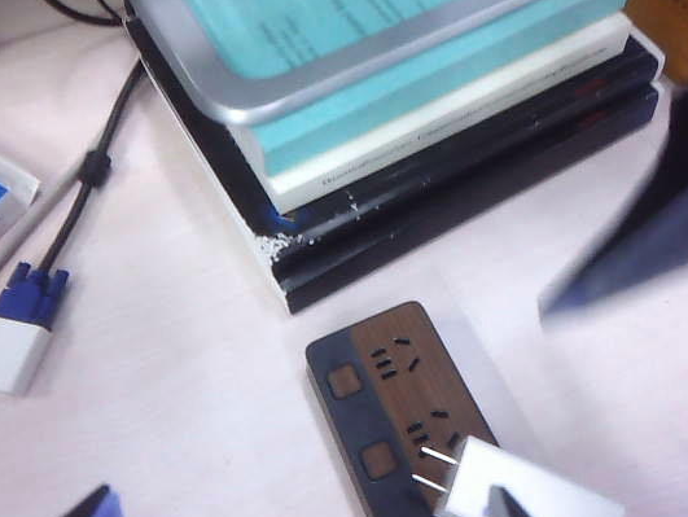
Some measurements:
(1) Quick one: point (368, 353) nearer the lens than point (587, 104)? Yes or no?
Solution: Yes.
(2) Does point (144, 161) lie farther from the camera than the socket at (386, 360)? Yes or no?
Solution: Yes.
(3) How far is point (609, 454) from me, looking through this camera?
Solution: It's roughly 317mm from the lens.
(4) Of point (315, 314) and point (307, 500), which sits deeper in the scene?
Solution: Looks like point (315, 314).
